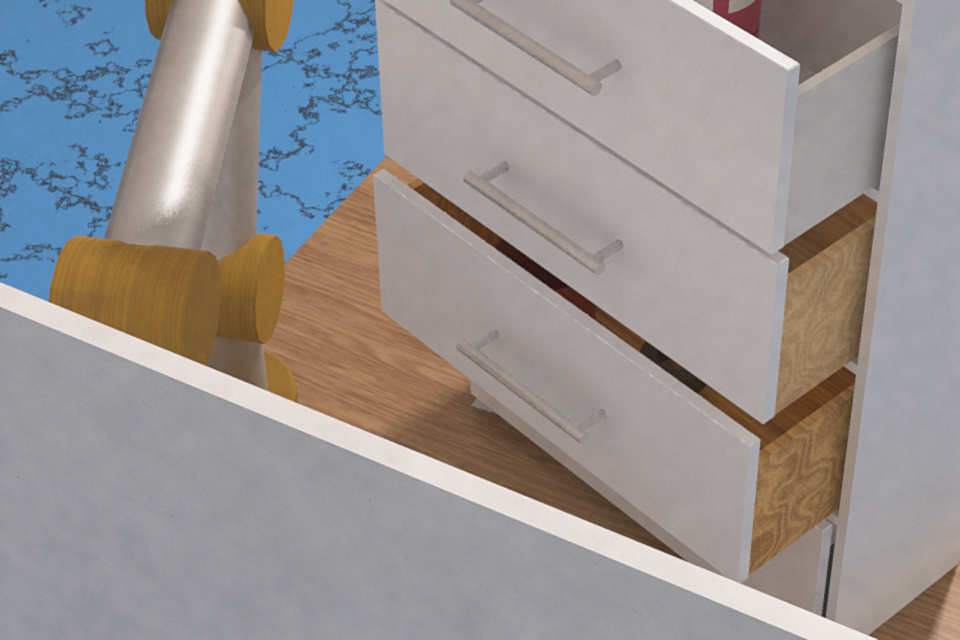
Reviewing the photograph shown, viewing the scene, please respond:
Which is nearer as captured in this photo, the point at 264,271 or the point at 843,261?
the point at 843,261

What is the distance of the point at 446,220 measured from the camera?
1.912 meters

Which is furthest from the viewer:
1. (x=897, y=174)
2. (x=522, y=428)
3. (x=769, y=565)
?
(x=522, y=428)

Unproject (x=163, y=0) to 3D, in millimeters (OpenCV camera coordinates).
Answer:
(-268, -270, 1987)

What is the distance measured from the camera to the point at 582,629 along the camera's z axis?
4.962 ft

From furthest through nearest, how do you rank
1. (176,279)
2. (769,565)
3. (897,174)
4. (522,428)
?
(522,428), (769,565), (176,279), (897,174)

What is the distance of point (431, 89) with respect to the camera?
1.848m

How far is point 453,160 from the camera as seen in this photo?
187.4 cm

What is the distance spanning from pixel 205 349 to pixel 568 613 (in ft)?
1.426

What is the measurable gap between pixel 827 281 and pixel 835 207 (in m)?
0.069

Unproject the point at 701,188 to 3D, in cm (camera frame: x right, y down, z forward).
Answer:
(15.3, -9.1, 162.3)

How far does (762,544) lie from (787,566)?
132mm

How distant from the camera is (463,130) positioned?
1841mm

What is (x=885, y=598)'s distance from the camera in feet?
6.574

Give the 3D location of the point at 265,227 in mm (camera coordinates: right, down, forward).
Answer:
(-337, -146, 3693)

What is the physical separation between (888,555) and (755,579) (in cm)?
11.5

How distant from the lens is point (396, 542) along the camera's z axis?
1560 millimetres

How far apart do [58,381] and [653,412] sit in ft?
1.493

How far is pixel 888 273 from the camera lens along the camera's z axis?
5.571ft

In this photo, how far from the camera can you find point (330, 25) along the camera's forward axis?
13.398 feet

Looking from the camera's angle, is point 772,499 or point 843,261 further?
point 772,499

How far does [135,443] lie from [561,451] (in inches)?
23.26

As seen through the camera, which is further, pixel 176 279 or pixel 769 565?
pixel 769 565
